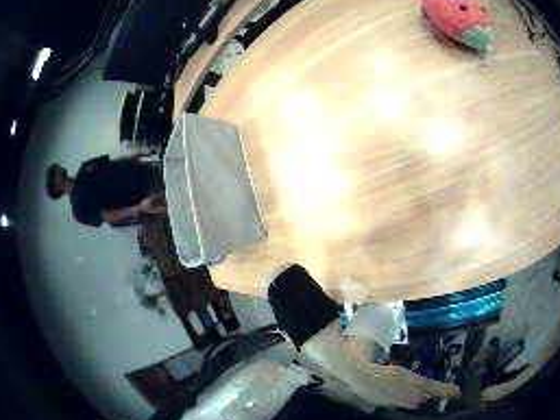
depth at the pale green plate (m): can't see any pale green plate
